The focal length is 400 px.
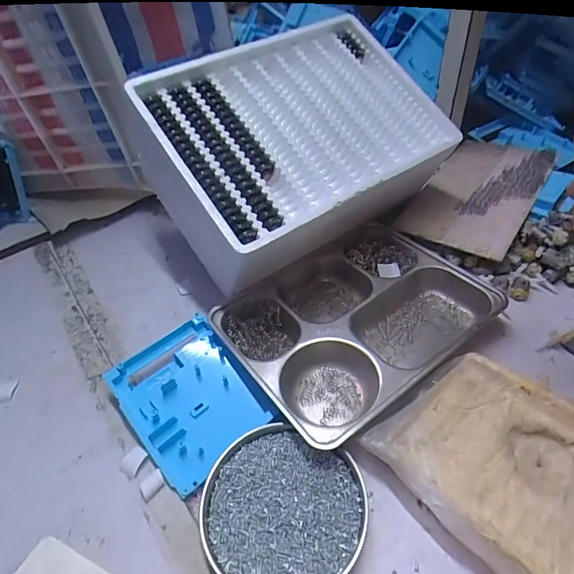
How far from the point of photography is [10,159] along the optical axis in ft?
2.117

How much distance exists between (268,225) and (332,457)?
23.8 centimetres

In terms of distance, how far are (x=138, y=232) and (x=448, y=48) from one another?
54.4cm

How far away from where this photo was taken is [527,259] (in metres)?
0.524

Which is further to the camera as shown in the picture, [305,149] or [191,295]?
[191,295]

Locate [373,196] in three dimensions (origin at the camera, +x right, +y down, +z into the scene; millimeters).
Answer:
(106, -111, 495)

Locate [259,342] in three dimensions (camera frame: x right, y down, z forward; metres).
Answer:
(-0.032, 0.065, 0.470)

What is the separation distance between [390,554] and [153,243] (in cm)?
52.2

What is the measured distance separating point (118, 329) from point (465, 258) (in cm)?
46.2

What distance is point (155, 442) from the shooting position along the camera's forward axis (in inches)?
15.41

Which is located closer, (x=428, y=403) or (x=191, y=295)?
(x=428, y=403)

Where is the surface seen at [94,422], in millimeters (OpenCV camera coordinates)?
(-202, 143, 423)

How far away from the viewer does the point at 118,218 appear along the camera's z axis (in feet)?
2.315

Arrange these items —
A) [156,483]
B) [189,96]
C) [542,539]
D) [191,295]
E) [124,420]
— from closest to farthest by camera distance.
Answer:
1. [542,539]
2. [156,483]
3. [124,420]
4. [189,96]
5. [191,295]

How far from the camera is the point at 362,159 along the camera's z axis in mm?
498

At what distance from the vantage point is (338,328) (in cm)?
44.8

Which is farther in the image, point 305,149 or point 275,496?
point 305,149

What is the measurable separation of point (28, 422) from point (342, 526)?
0.340 m

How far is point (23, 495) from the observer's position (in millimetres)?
374

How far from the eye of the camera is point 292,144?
48.7 cm

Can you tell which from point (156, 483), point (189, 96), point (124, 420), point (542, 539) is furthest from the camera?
point (189, 96)

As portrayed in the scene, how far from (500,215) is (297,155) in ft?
0.995

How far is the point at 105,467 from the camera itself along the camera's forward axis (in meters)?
0.387
